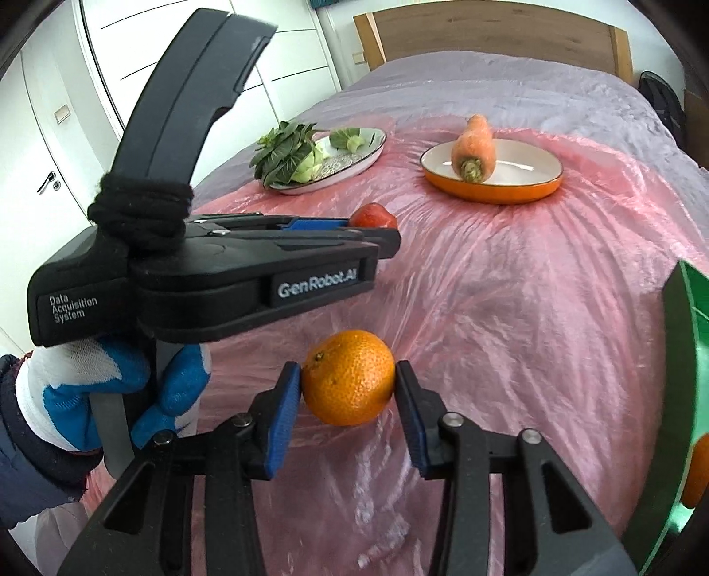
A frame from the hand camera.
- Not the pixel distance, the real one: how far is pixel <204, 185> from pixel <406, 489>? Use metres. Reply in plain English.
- ~0.643 meters
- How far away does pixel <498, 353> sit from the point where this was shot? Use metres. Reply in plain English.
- That's 0.125 meters.
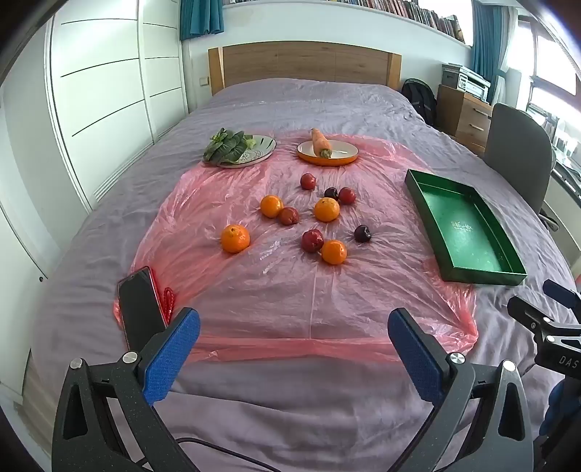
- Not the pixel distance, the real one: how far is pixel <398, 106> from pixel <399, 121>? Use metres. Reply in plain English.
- ~0.379 meters
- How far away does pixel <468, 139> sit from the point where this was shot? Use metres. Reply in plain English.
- That's 1.298 meters.
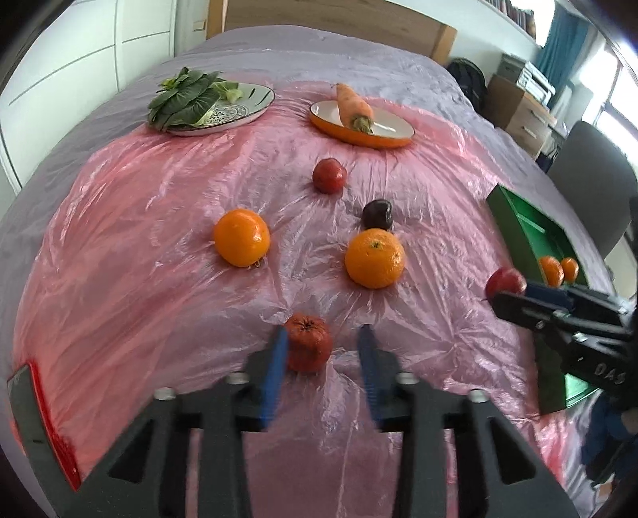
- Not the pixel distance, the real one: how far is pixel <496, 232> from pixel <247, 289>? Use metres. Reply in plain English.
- ~0.284 meters
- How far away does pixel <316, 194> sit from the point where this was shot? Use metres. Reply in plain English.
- That's 0.219 meters.
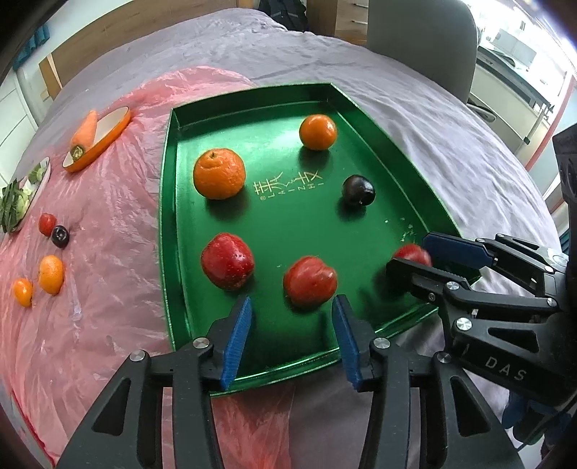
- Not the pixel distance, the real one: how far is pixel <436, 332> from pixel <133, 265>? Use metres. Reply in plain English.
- ~0.249 meters
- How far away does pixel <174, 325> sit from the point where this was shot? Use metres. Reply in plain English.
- That's 0.113 meters.
